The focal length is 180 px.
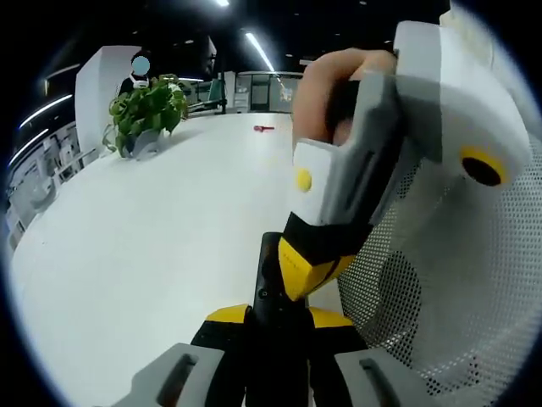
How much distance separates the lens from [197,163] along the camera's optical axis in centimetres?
35.5

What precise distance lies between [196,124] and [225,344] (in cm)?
110.6

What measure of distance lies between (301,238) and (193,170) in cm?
32.6

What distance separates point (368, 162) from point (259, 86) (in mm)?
5407

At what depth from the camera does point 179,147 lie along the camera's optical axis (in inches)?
18.44

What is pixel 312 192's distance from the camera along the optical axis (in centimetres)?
7.1

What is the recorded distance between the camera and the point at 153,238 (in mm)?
175

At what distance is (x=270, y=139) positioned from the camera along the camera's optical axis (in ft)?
1.704

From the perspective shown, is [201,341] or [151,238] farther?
[151,238]

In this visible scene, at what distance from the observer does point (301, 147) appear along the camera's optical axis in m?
0.072

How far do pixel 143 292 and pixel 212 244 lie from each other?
0.297 ft

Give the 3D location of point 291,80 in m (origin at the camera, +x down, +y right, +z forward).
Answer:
(-3.755, 0.315, 3.855)

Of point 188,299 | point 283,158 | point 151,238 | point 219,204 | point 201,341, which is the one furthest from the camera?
point 283,158

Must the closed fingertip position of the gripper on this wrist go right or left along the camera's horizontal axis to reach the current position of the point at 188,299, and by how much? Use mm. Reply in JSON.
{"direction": "left", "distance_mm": 75}

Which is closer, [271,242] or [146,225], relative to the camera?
[271,242]

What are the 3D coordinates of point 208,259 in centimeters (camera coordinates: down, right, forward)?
(4.2, -6.9, 16.1)

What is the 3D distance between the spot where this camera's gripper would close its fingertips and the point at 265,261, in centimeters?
2.0

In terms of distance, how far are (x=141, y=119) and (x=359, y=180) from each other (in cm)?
65.7

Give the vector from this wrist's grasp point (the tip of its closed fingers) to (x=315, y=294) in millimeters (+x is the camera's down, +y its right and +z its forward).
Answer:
(14, 32, 14)

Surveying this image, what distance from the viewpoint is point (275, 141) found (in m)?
0.503

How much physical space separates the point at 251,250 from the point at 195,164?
285mm

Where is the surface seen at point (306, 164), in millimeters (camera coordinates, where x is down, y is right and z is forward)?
(-21, 11, 70)

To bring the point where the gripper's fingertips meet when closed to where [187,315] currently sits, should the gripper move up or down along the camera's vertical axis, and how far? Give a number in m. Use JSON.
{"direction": "down", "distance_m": 0.028}

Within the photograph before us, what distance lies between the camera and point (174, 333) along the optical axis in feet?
0.322

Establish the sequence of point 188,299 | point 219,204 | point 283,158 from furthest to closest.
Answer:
point 283,158, point 219,204, point 188,299

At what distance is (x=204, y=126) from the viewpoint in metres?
0.769

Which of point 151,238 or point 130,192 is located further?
point 130,192
